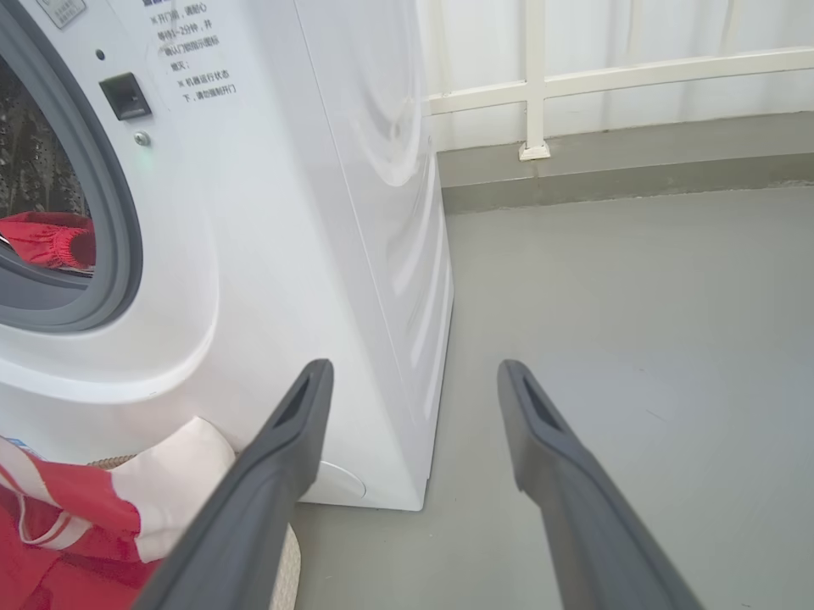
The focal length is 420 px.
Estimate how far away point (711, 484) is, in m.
0.40
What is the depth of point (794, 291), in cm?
56.8
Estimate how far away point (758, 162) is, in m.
0.75
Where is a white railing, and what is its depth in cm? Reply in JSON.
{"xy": [577, 81], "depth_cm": 81.2}
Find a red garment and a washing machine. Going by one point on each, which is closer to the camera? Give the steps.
Red garment: at (49, 235), depth ≈ 37.6 cm
Washing machine: at (208, 121), depth ≈ 19.3 cm
Depths: 19.3 < 37.6
Answer: washing machine
